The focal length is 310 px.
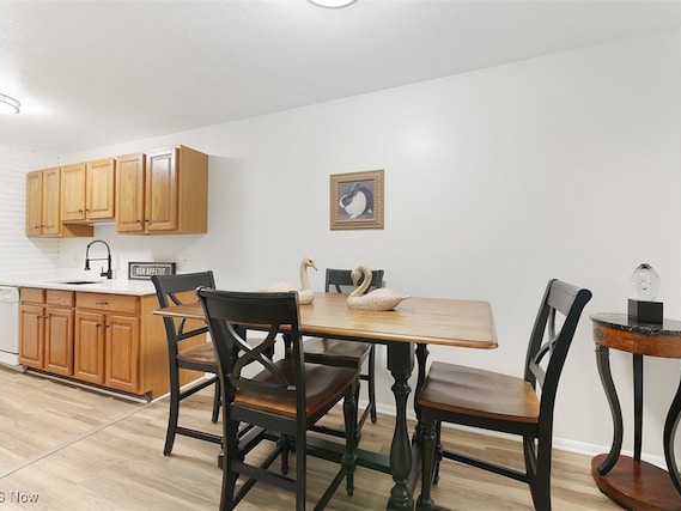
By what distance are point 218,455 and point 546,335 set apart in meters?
2.21

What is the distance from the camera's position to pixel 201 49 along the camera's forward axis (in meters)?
2.03

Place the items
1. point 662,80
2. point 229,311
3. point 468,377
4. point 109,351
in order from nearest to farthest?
1. point 229,311
2. point 468,377
3. point 662,80
4. point 109,351

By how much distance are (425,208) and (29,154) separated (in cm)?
484

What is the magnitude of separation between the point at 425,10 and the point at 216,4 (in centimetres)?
110

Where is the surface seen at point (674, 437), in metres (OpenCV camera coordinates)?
(1.77, 0.96, 1.57)

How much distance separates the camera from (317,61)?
2.13 metres

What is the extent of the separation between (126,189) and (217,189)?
904 millimetres

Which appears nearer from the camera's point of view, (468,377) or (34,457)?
(468,377)

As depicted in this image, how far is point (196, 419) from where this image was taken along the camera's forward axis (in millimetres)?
2362

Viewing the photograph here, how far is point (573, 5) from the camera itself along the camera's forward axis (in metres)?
1.59

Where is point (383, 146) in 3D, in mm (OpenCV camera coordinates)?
(351, -871, 2482)

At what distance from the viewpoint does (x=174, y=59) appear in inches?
84.3

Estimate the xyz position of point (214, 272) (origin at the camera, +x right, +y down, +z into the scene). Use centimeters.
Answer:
(-125, 17, 320)

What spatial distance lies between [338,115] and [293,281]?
4.88 feet

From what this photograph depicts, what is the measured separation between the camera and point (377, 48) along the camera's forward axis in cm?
198

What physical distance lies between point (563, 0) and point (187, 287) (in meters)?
2.76

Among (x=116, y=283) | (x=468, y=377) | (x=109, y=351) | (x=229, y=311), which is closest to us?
(x=229, y=311)

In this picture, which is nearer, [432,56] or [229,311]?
[229,311]

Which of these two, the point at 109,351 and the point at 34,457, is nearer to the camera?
the point at 34,457

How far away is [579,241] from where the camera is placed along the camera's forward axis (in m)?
1.94

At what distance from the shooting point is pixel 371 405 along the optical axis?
2.24 metres

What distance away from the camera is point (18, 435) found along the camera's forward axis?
2209mm
